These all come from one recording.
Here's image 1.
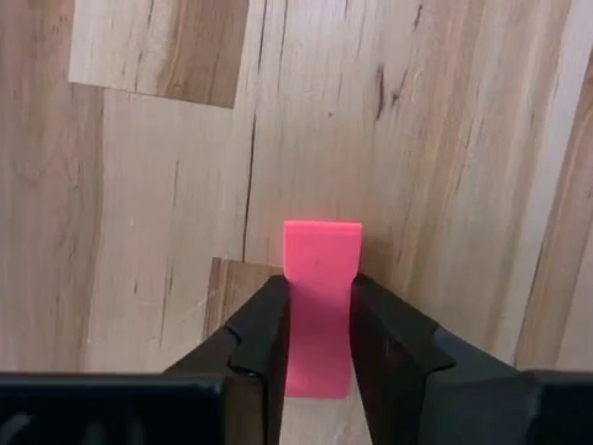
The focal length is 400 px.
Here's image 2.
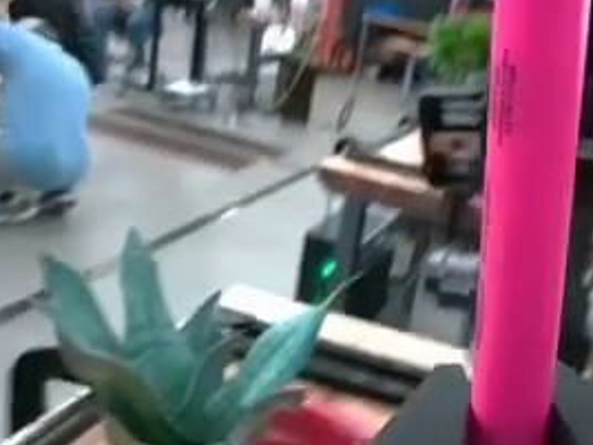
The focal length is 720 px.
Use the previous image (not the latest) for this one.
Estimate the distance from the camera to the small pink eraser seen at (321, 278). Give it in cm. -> The scene depth at the small pink eraser seen at (321, 278) is 9.9 cm.
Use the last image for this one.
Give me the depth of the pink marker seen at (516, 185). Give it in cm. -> The image puts the pink marker seen at (516, 185) at a depth of 7.6 cm.
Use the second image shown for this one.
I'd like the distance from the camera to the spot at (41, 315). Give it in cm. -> The distance between the lens and the spot at (41, 315) is 280.3 cm.
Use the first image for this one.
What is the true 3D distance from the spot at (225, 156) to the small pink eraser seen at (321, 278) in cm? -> Straight-line distance, the spot at (225, 156) to the small pink eraser seen at (321, 278): 4.2 cm.
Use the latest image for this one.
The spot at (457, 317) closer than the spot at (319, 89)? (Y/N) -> Y
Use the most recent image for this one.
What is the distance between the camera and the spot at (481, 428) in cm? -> The range from the camera to the spot at (481, 428) is 8.3 cm.
